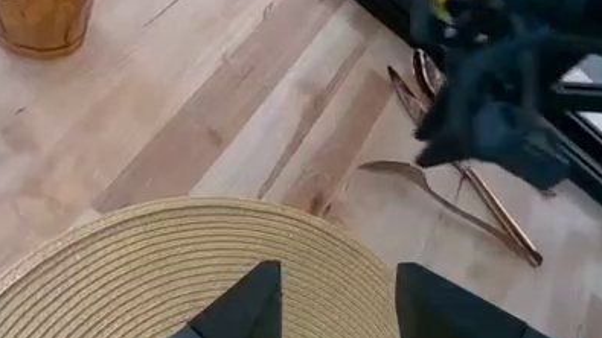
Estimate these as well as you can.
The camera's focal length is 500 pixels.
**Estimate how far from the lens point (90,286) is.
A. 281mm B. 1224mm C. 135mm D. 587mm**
A

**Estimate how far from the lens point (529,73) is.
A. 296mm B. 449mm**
A

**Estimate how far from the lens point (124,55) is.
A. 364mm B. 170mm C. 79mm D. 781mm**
A

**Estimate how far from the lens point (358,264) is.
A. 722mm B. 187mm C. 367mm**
C

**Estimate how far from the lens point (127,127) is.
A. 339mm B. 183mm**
A

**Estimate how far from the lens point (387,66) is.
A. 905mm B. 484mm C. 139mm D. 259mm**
B

